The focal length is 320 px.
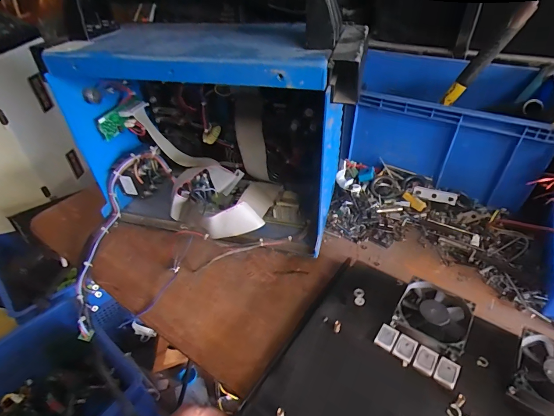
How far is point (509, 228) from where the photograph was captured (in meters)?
0.55

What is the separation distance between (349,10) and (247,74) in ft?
2.45

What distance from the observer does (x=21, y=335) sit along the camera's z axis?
32.36 inches

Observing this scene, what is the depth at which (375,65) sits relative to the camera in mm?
805

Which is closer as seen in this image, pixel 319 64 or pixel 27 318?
pixel 319 64

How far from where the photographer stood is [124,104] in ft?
1.78

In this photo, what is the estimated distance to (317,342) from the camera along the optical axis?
39.8cm

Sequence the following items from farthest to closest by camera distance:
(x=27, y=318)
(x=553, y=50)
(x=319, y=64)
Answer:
(x=27, y=318)
(x=553, y=50)
(x=319, y=64)

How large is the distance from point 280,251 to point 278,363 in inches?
7.14

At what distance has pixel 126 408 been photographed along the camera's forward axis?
0.68 m

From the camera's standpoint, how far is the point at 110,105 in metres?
0.53

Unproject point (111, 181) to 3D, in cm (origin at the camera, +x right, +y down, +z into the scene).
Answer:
(-28.3, -4.5, 54.7)

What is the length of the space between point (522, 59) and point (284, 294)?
0.81m

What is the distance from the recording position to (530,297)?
1.488 feet

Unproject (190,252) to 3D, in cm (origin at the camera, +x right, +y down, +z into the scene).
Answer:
(-14.5, 7.4, 53.6)

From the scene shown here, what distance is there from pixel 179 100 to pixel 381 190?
0.40 meters

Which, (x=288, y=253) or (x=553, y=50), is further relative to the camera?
(x=553, y=50)

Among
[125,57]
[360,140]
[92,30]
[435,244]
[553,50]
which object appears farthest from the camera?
[553,50]

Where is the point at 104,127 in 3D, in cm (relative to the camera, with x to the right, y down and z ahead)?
(-27.5, -12.8, 51.0)

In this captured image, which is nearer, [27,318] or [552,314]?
[552,314]

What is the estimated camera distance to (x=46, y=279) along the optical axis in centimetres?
117.0

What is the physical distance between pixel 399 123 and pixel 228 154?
323 millimetres

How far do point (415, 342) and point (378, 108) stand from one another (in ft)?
1.31
